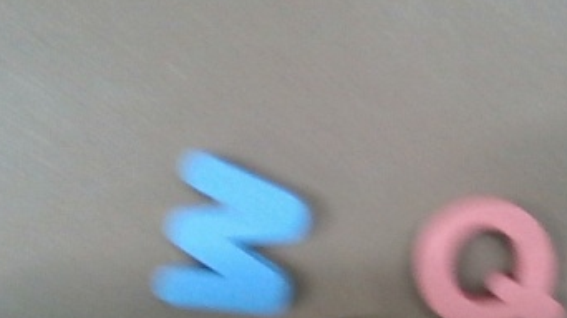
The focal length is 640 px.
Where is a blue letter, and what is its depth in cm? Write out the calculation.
Location: (257, 214)
Edge pixels: (217, 310), (249, 173)
Span in pixels = sqrt((249 - 217)^2 + (310 - 173)^2) = 141 px
Real span: about 3.5 cm
Distance from the camera = focal length * real span / span in pixels = 640 * 3.5 / 141 = 15.9 cm
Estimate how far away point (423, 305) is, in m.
0.16
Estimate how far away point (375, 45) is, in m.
0.16
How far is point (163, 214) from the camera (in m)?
0.16
